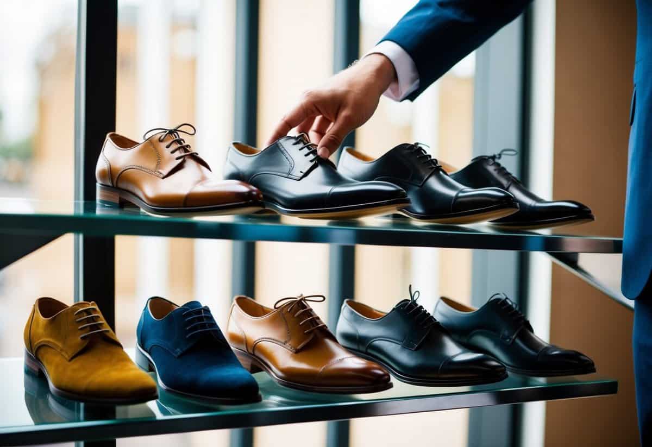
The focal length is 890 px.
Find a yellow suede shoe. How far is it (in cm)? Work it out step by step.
Location: (82, 355)
Endpoints: (30, 316), (144, 401)
Span in the image = √((144 − 30)² + (401 − 316)²) = 142 px
Actual span ≈ 20.9 cm
Depth = focal length × actual span ÷ span in the image = 890 × 20.9 ÷ 142 = 131.0 cm
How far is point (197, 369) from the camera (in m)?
1.31
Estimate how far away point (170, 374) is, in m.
1.32
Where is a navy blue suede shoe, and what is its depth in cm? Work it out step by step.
Location: (190, 354)
Endpoints: (142, 313), (258, 401)
Span in the image = √((258 − 142)² + (401 − 313)²) = 146 px
Actual span ≈ 22.0 cm
Depth = focal length × actual span ÷ span in the image = 890 × 22.0 ÷ 146 = 134.1 cm
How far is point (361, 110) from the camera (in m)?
1.44
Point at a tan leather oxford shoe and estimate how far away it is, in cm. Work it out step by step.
Location: (167, 176)
Endpoints: (98, 159), (261, 202)
Span in the image = √((261 − 98)² + (202 − 159)²) = 169 px
Actual span ≈ 24.7 cm
Depth = focal length × actual span ÷ span in the image = 890 × 24.7 ÷ 169 = 130.1 cm
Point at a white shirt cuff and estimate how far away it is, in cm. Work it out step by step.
Location: (401, 68)
Endpoints: (387, 40), (407, 95)
Span in the image = √((407 − 387)² + (95 − 40)²) = 59 px
Actual span ≈ 9.7 cm
Depth = focal length × actual span ÷ span in the image = 890 × 9.7 ÷ 59 = 146.3 cm
